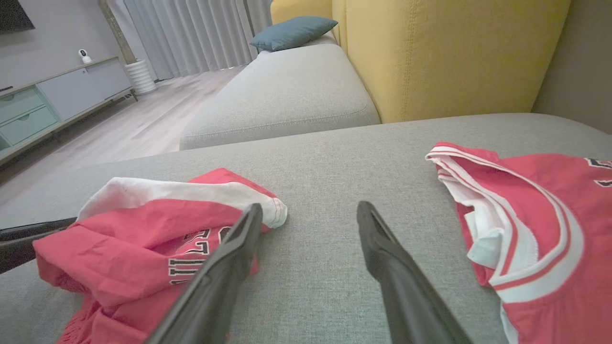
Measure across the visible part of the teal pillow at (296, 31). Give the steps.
Real size ≈ 54.5 cm
Opposite edges: (255, 46), (332, 19)
Apparent size = sqrt((332 - 255)^2 + (46 - 19)^2) = 82 px
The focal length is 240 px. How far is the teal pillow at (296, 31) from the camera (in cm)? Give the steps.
Distance = focal length * real size / apparent size = 240 * 54.5 / 82 = 159.5 cm
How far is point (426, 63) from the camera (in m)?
0.446
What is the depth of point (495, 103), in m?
0.478
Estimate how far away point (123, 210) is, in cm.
19.4
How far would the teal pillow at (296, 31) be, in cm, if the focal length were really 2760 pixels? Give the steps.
Distance = focal length * real size / apparent size = 2760 * 54.5 / 82 = 1834.4 cm
